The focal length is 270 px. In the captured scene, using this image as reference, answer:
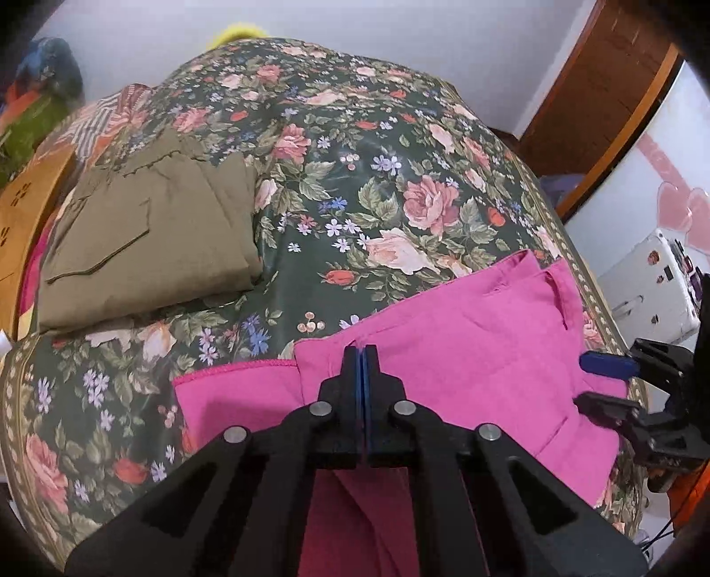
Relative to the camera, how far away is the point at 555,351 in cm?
14.6

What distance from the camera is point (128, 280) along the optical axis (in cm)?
13.7

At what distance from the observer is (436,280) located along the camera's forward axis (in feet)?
0.651

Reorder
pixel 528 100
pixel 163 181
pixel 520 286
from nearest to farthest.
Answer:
pixel 520 286 < pixel 163 181 < pixel 528 100

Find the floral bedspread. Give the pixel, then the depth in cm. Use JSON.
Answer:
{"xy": [355, 187], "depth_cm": 24.5}

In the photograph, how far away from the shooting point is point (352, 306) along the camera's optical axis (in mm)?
164

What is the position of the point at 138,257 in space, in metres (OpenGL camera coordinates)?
(-0.153, 0.020, -0.146)

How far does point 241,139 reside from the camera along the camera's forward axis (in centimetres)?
28.2

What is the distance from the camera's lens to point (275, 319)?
14.5 centimetres

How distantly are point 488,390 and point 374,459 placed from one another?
8.9 cm

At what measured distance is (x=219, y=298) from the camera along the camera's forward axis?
181mm

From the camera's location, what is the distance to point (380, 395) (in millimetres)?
83

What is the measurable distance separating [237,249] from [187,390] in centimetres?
10.3

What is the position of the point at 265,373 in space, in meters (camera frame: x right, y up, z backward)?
(-0.042, -0.040, -0.116)

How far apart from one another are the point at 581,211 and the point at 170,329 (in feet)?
5.097

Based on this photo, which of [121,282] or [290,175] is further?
[290,175]

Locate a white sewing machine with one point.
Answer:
(652,289)

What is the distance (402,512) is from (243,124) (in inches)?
16.75

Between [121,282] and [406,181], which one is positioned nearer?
[121,282]
